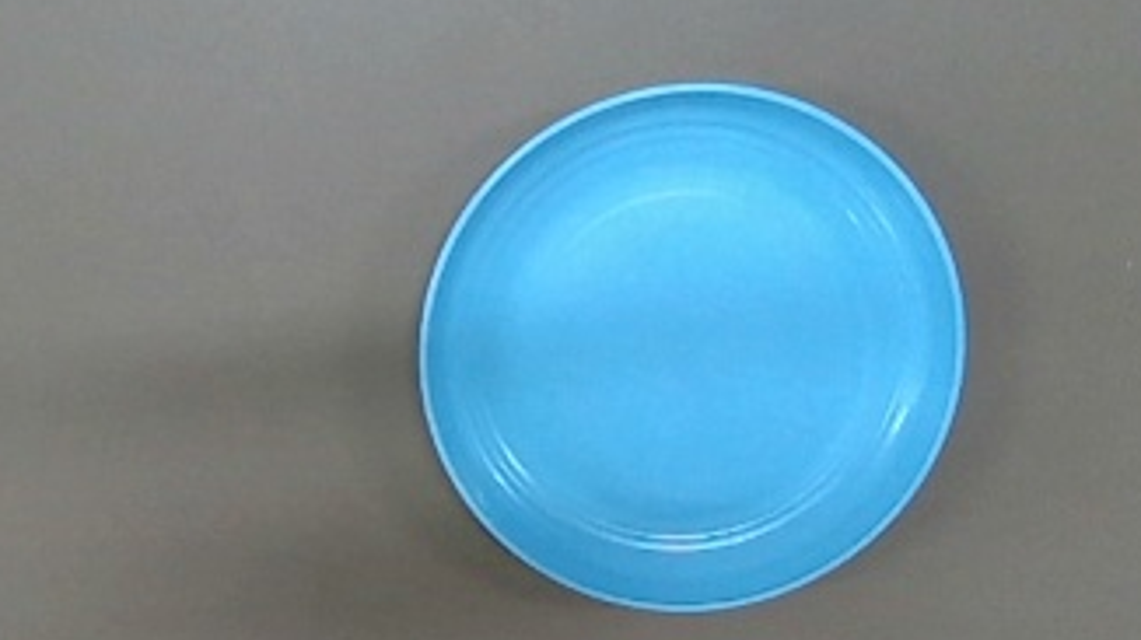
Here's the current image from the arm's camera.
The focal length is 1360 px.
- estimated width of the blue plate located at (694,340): 196 mm
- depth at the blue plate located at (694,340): 512 mm
